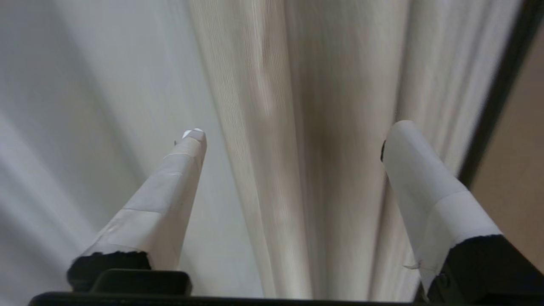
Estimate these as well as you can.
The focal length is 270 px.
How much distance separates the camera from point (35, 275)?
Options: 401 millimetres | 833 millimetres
401 millimetres
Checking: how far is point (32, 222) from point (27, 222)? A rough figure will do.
4 millimetres
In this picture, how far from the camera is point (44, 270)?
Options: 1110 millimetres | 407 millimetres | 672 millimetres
407 millimetres
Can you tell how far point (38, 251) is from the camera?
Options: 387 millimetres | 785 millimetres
387 millimetres
